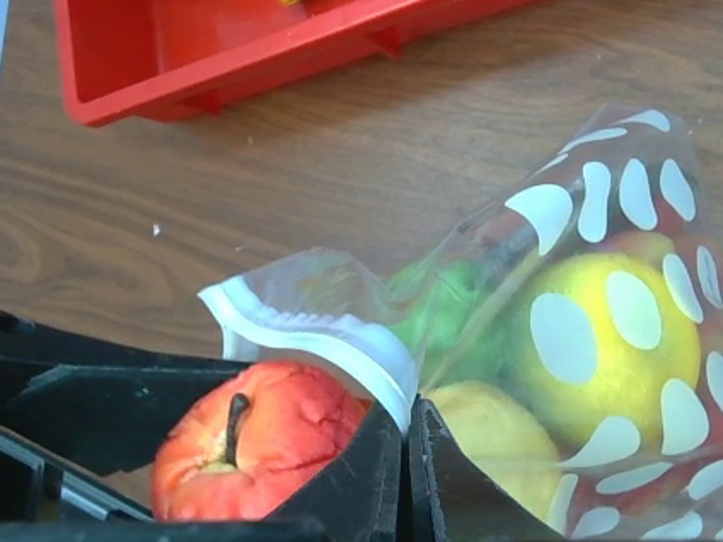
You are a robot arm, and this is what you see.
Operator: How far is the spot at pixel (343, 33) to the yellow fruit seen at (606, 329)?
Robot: 23.9cm
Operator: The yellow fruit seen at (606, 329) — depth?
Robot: 20.1cm
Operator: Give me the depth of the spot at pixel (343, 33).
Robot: 37.1cm
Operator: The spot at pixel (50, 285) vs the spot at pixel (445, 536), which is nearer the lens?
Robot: the spot at pixel (445, 536)
